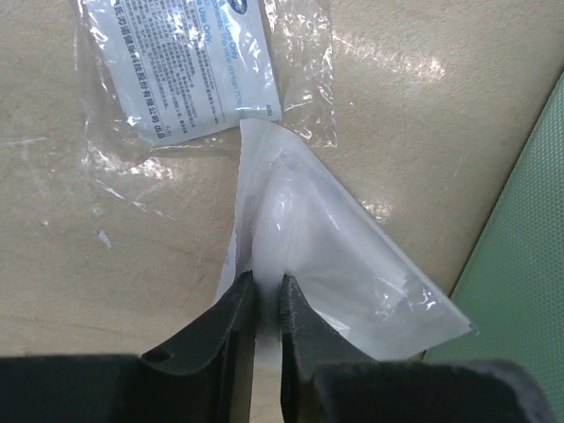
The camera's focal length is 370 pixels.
Question: Of the pouch at 339,266 and the packet at 183,61, which is a longer way from the camera?
Options: the packet | the pouch
Answer: the pouch

Question: What distance separates the spot at 443,128 from the camera?
Options: 0.034 meters | 0.055 meters | 0.088 meters | 0.142 meters
Answer: 0.142 meters

Question: Estimate depth: the spot at 67,183.
Options: 0.136 meters | 0.194 meters
Answer: 0.136 meters

Question: the depth at the spot at 472,211?
Options: 0.155 meters | 0.099 meters | 0.382 meters | 0.244 meters
Answer: 0.155 meters

Question: Say the depth of the spot at 265,112.
Options: 0.061 meters | 0.272 meters | 0.576 meters | 0.129 meters
Answer: 0.129 meters

